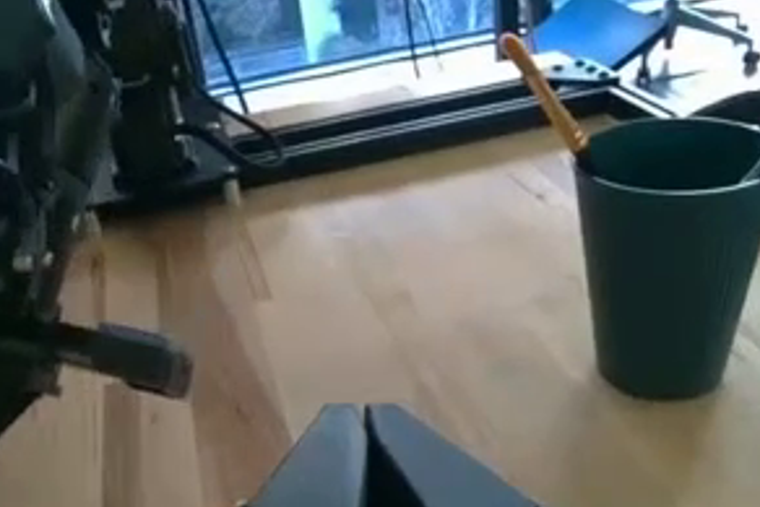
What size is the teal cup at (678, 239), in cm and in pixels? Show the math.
Physical span ≈ 12.3 cm
Endpoints: (678, 120), (678, 399)
Span in pixels = 399 − 120 = 279 px
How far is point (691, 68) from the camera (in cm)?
316.1
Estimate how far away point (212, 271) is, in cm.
54.2
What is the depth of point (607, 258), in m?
0.349
